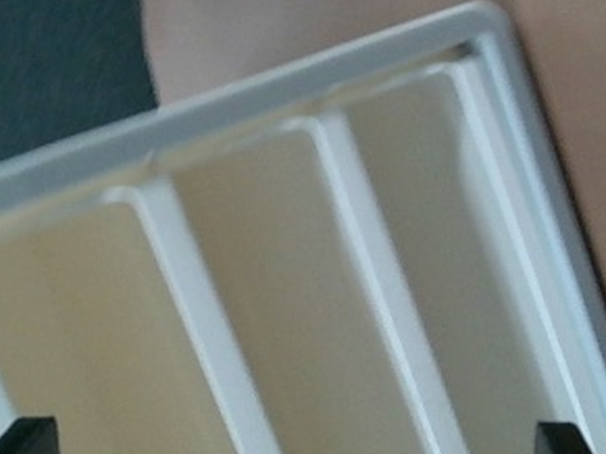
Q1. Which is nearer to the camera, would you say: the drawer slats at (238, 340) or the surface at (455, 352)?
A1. The drawer slats at (238, 340)

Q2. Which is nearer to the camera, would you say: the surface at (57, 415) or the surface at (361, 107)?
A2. The surface at (361, 107)

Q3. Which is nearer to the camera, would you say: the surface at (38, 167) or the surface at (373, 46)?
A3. The surface at (38, 167)

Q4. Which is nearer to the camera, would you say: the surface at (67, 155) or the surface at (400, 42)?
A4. The surface at (67, 155)

